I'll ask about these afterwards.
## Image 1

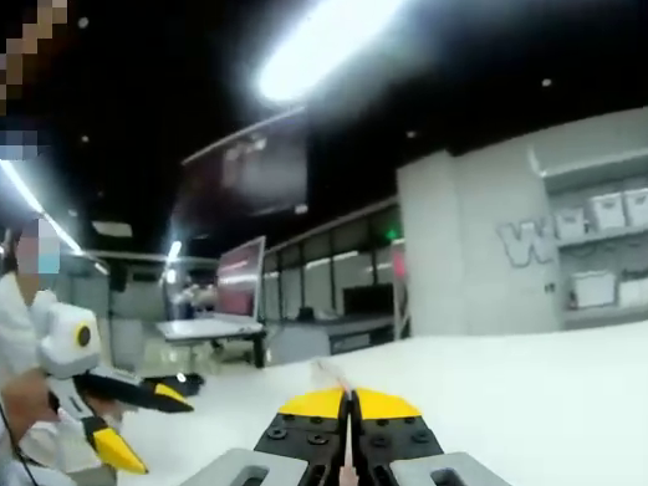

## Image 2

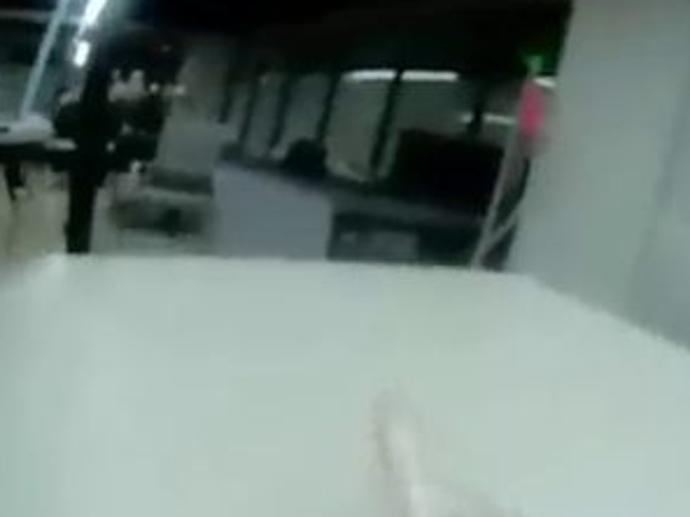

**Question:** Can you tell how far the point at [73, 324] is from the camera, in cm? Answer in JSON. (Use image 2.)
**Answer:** {"value_cm": 31.4}

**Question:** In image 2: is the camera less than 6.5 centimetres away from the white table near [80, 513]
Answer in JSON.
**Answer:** {"value": false}

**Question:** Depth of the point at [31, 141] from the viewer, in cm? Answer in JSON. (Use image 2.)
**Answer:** {"value_cm": 36.4}

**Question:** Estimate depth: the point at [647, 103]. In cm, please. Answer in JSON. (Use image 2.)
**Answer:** {"value_cm": 199.3}

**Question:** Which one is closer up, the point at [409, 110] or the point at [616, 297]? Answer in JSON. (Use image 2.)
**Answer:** {"value": "point at [616, 297]"}

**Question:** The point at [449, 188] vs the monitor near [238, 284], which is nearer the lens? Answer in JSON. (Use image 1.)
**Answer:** {"value": "monitor near [238, 284]"}

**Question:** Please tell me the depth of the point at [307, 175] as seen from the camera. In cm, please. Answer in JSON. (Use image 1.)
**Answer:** {"value_cm": 68.6}

